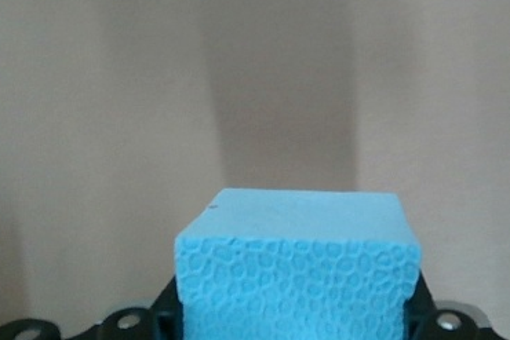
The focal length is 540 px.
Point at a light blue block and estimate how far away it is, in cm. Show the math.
Location: (297, 281)
Edges: (184, 304), (403, 304)
Apparent size = 403 − 184 = 219 px
True size ≈ 5.0 cm
Depth = focal length × true size / apparent size = 540 × 5.0 / 219 = 12.3 cm
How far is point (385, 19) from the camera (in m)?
0.251
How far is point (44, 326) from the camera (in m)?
0.111
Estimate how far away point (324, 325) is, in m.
0.120
